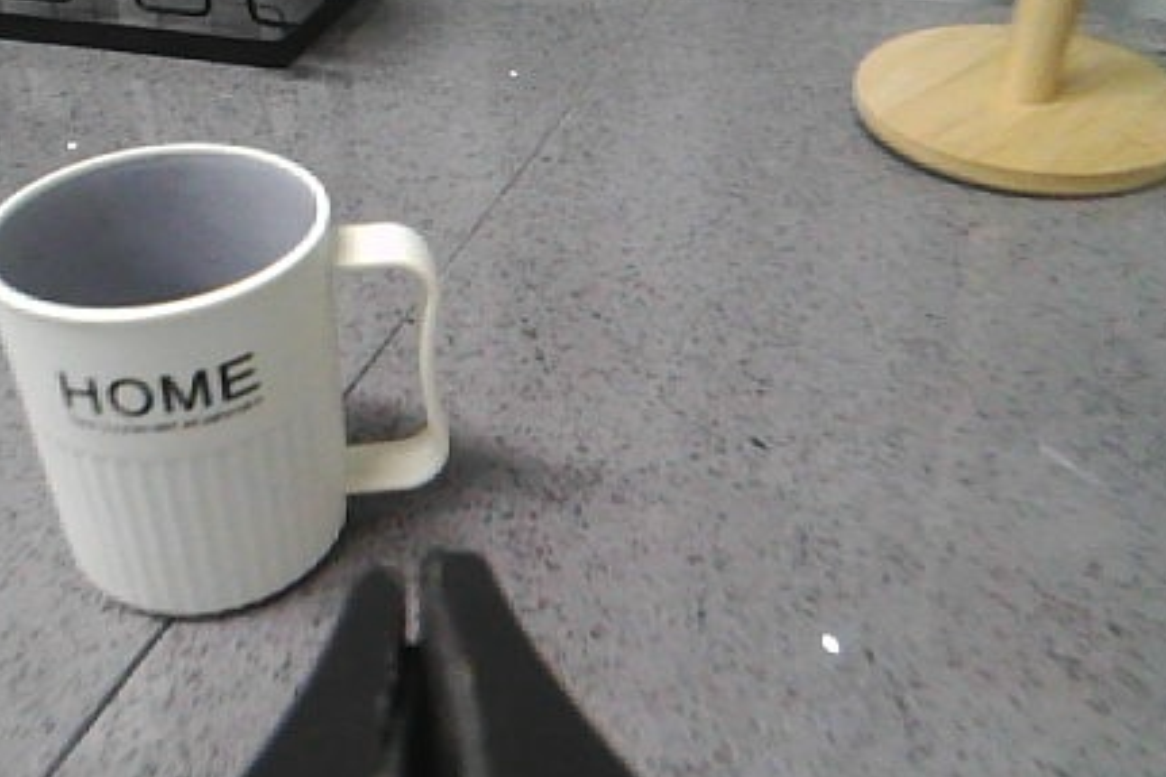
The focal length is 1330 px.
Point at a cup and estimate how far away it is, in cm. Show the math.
Position in the image: (155, 280)
Opposite edges: (163, 148), (308, 571)
Apparent size = √((308 - 163)² + (571 - 148)²) = 447 px
Physical size ≈ 11.3 cm
Distance from the camera = focal length × physical size / apparent size = 1330 × 11.3 / 447 = 33.6 cm
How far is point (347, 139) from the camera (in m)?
0.557
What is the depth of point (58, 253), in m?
0.328
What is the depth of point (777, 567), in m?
0.343
